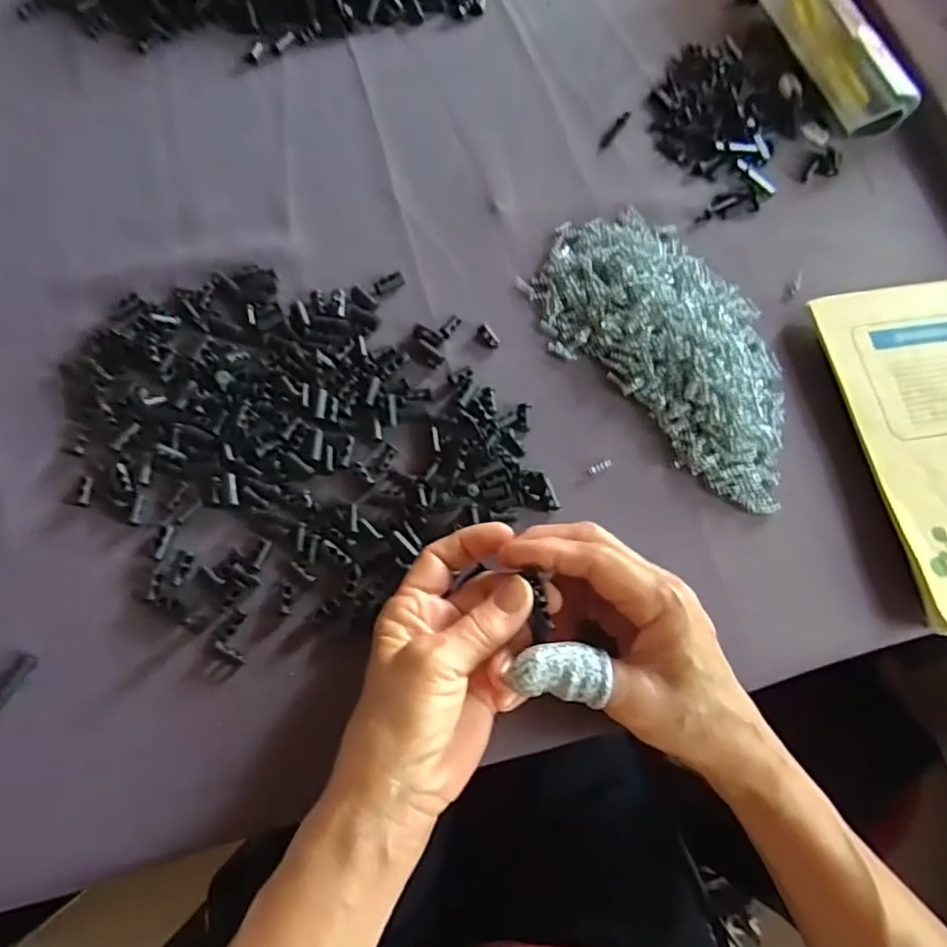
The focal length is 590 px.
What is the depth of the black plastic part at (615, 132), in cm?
42.1
